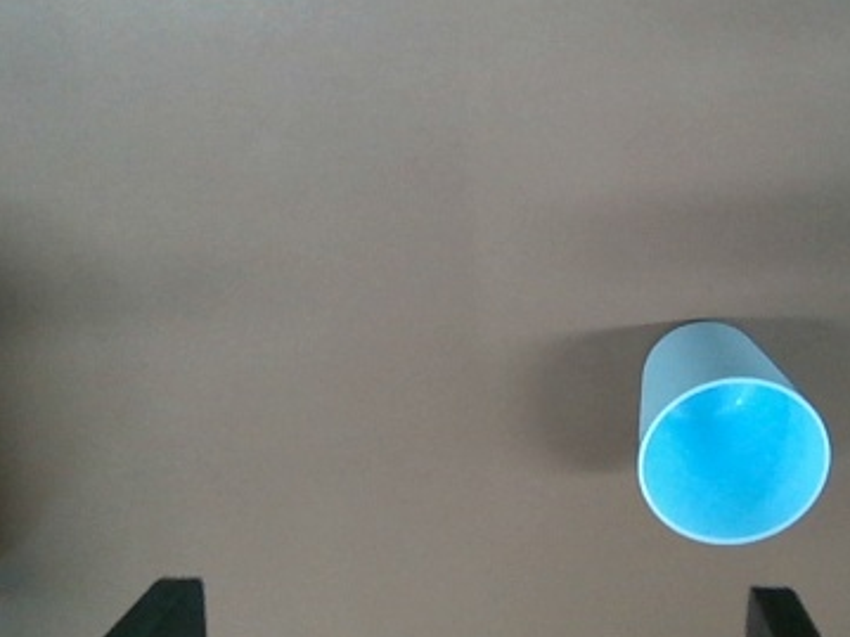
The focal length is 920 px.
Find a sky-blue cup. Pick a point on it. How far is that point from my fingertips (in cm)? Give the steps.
Where the fingertips would meet: pixel (477, 636), depth ≈ 16.4 cm
Sky-blue cup: pixel (735, 455), depth ≈ 42.2 cm
Ahead = object depth - fingertip depth = 42.2 - 16.4 = 25.8 cm
Right of the fingertips ≈ 10.2 cm
Down from the fingertips ≈ 1.4 cm
Total distance = √(ahead² + right² + down²) = √(25.8² + 10.2² + 1.4²) = 27.8 cm
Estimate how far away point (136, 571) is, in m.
0.494
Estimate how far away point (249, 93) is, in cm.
40.1
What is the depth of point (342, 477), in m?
0.471
